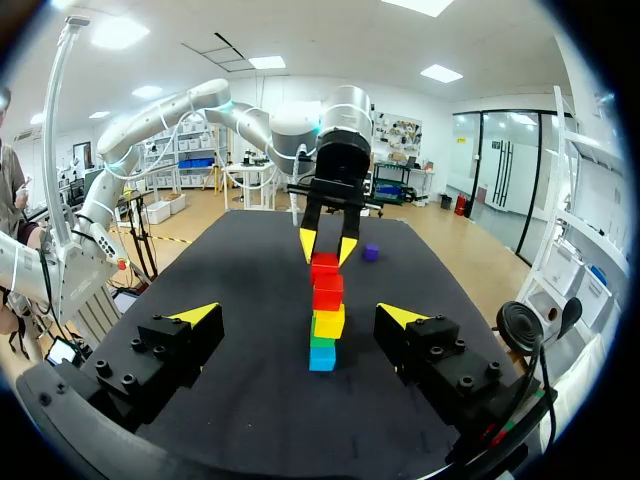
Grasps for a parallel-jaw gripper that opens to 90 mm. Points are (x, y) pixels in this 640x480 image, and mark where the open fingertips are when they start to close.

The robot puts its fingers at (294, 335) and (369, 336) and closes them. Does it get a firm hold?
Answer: No

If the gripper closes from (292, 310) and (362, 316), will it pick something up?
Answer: Yes

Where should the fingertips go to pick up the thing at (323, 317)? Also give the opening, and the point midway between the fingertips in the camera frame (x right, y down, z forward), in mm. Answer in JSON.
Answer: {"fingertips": [[302, 298], [350, 296]], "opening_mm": 55, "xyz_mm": [23, 73, 228]}

